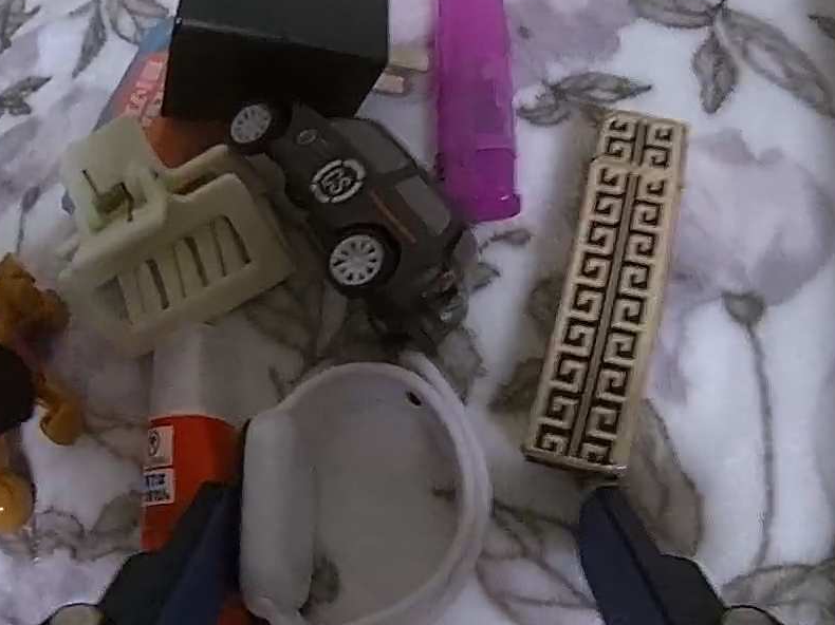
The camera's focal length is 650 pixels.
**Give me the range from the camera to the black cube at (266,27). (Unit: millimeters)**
Its depth is about 130mm.

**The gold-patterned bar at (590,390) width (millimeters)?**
20mm, roughly.

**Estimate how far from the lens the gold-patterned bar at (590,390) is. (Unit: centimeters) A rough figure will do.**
About 12cm from the camera.

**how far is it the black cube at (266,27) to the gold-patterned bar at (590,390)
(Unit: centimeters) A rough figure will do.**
10cm

